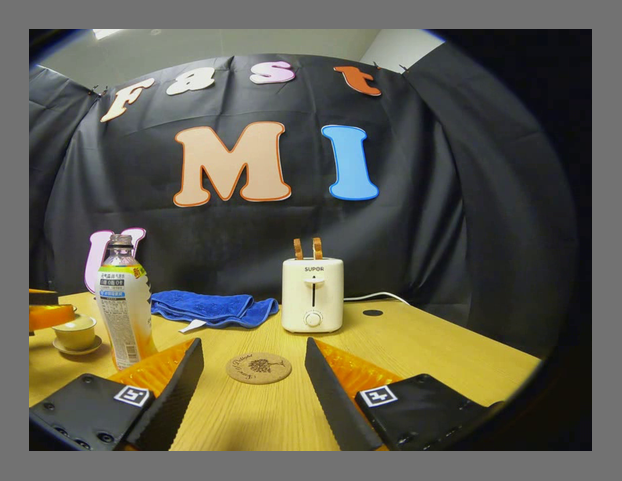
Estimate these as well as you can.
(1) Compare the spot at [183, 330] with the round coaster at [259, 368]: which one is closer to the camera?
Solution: the round coaster at [259, 368]
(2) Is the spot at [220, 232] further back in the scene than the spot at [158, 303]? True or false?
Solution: true
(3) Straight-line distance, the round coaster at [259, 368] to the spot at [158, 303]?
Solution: 0.404 meters
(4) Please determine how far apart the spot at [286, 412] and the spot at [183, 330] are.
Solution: 0.327 meters
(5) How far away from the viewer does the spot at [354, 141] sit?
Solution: 0.686 meters
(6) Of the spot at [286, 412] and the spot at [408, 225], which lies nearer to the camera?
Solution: the spot at [286, 412]
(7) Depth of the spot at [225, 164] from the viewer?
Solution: 0.619 meters
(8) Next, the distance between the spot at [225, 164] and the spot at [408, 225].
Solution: 0.647 meters
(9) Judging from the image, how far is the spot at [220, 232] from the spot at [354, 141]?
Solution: 0.584 meters
